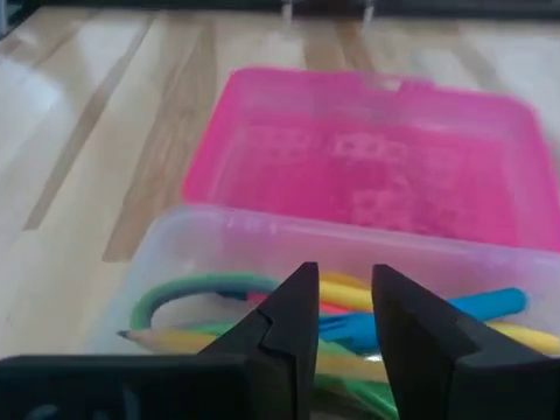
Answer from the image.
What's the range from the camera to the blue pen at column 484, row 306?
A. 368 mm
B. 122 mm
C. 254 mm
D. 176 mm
D. 176 mm
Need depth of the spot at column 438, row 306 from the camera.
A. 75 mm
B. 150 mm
A. 75 mm
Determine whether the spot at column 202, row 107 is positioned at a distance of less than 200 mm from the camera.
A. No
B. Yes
A. No
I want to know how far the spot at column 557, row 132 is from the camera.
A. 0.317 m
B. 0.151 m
A. 0.317 m
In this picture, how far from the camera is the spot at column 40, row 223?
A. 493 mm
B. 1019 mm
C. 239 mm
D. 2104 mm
C. 239 mm
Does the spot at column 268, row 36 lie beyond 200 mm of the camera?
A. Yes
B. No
A. Yes
